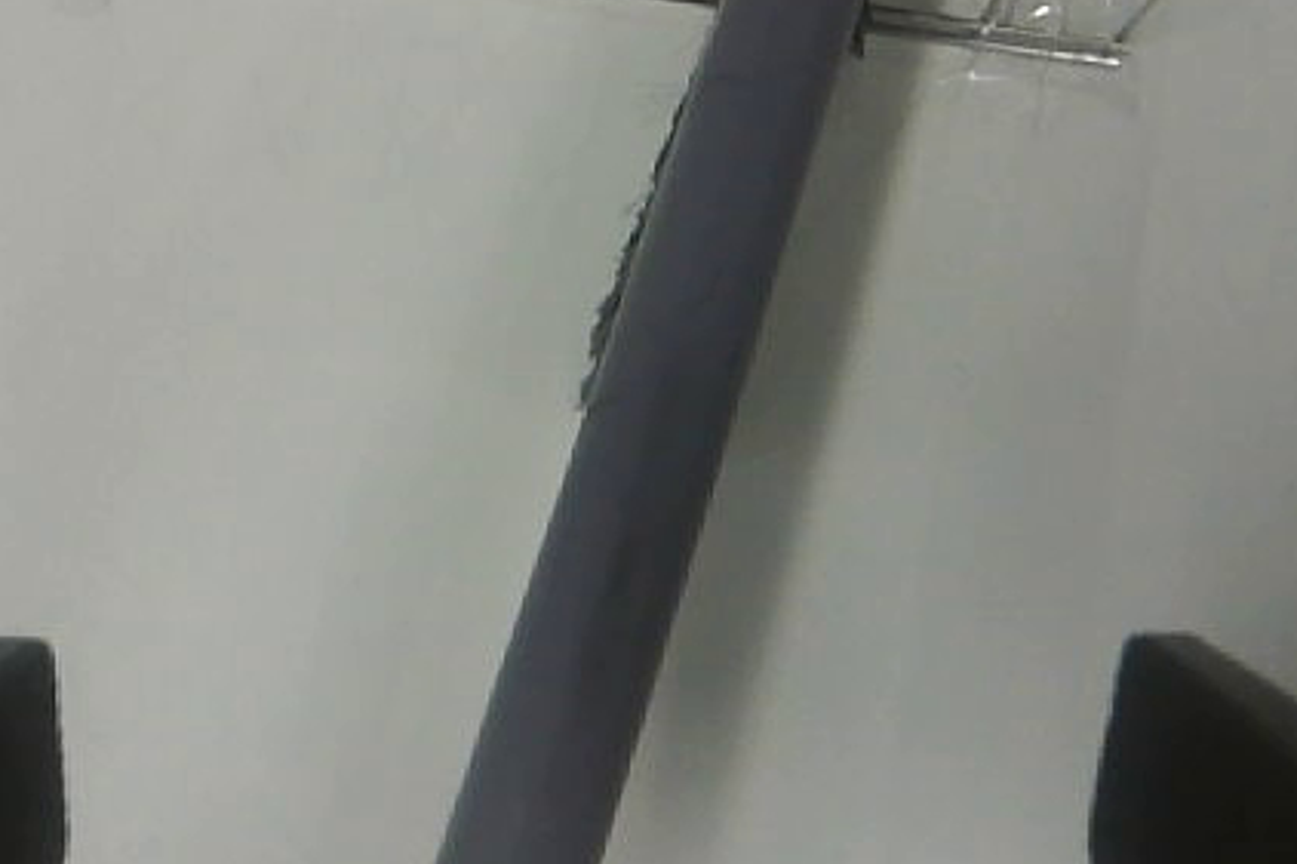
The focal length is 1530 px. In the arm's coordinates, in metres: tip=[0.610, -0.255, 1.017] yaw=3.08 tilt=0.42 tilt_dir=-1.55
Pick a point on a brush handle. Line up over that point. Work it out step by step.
Brush handle: pixel (570, 693)
Where the gripper would land: (592, 567)
Gap right in the image ≈ -0.004 m
Gap up in the image ≈ -0.021 m
Image right, in the arm's axes = (cos(yaw), sin(yaw)) = (cos(3.08), sin(3.08)) = (-0.998, 0.062)
Image up, in the arm's axes = (-sin(yaw), cos(yaw)) = (-0.062, -0.998)
Move = gap right × image right + gap up × image up = -0.004 × (-0.998, 0.062) + (-0.021) × (-0.062, -0.998) = (0.005, 0.021) m
Target = tip + move = (0.610, -0.255) + (0.005, 0.021) = (0.615, -0.234) m
Length of the move = √(0.005² + 0.021²) = 0.022 m
Lined up already (within 0.02 m)? 0.022 ≥ 0.02, so no
